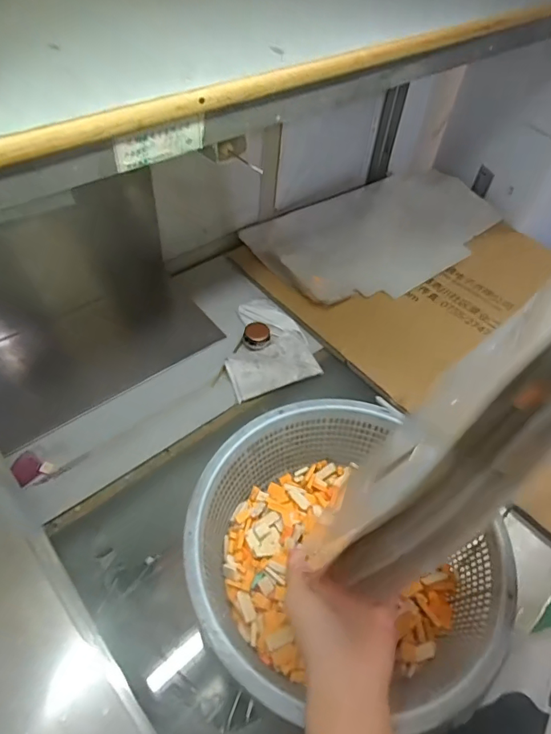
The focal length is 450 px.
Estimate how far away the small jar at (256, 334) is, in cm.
63.5
